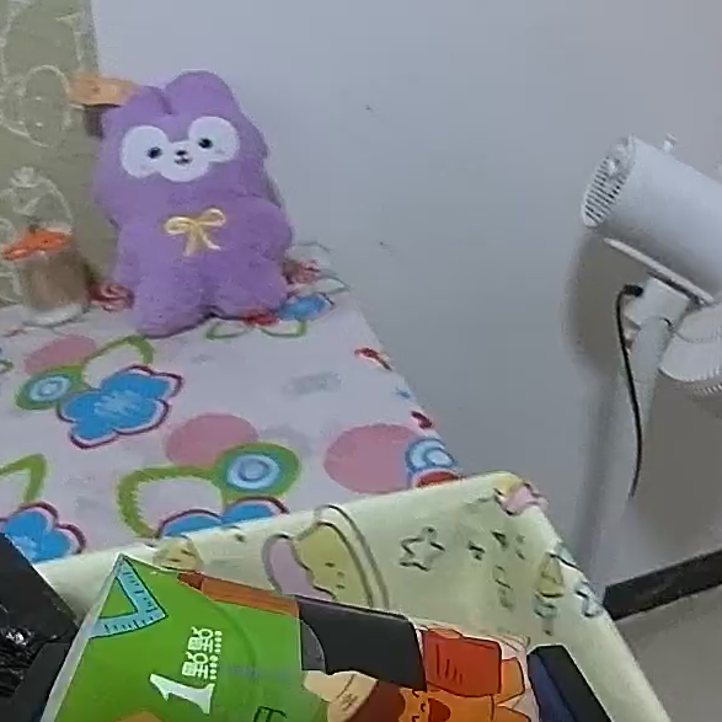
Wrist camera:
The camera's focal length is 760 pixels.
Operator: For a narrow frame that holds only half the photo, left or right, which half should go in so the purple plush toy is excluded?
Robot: right
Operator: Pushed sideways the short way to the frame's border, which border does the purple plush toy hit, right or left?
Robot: left
